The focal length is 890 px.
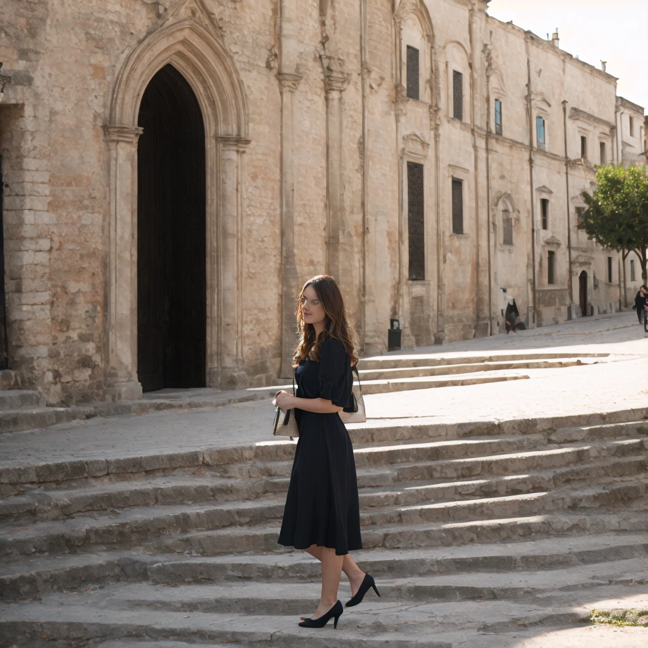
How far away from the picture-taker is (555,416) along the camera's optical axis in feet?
29.2

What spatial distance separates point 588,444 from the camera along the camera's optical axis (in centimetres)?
868

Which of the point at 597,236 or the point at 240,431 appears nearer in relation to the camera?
the point at 240,431

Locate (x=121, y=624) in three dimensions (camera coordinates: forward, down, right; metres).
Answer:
(5.14, 1.73, -1.16)

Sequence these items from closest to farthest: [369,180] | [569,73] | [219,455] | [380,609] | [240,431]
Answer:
[380,609] → [219,455] → [240,431] → [369,180] → [569,73]

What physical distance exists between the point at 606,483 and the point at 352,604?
12.9 feet

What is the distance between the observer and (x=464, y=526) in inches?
269

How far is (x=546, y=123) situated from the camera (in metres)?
31.9

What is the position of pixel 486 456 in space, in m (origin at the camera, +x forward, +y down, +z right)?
(8.23, 1.22, 1.49)

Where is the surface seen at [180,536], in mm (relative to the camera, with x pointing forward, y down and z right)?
(6469, 1542, -1038)

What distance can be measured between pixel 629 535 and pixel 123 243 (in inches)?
295

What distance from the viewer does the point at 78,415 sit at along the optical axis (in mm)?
10617

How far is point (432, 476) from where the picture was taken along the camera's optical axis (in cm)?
777

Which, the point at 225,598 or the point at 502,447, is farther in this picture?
the point at 502,447

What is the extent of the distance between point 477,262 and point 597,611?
64.8ft

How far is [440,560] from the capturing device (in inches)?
246

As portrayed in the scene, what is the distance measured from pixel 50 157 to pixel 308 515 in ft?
25.1

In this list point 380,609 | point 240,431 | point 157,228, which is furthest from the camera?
point 157,228

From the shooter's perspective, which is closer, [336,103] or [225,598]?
[225,598]

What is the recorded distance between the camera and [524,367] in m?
15.5

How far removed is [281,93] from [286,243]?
2454 millimetres

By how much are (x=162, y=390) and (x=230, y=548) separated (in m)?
7.32

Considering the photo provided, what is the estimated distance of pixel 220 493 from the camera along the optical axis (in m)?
7.14
